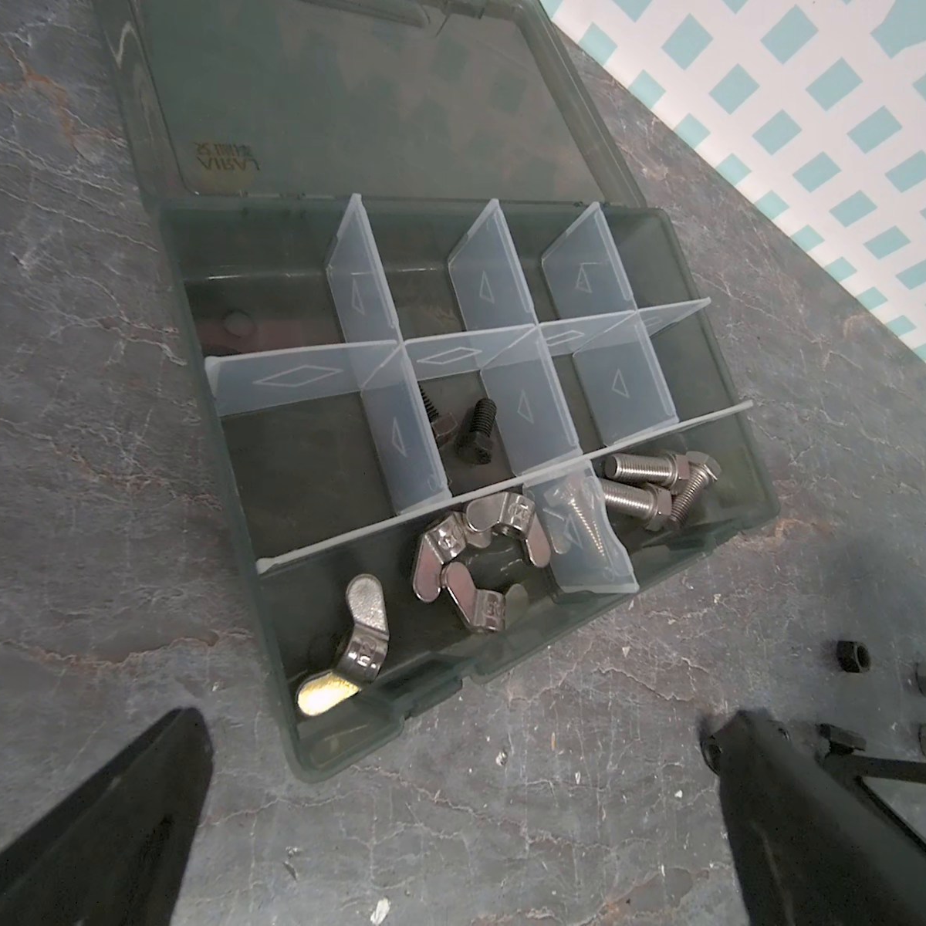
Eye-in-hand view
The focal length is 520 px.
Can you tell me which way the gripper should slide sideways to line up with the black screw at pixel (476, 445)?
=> Right.
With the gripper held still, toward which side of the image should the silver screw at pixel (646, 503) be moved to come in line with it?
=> Left.
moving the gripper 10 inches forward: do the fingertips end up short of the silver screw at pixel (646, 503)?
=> No.
